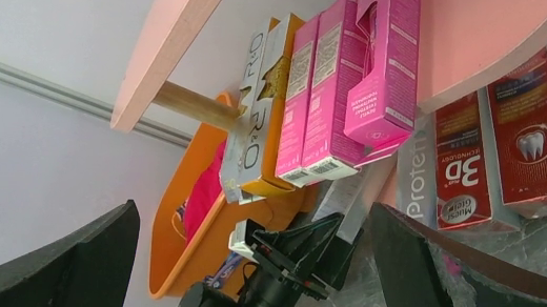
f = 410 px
1. Say whether the arm needs to shift left or right to align with the toothpaste carton seen at <381, 102>.
Right.
2. In gripper-forward terms, how far away is the red carton seen at <545, 181> from the tips, in millimeters?
105 millimeters.
3. Right or left: which way to slide the gripper toward the red carton seen at <545, 181>?
Right.
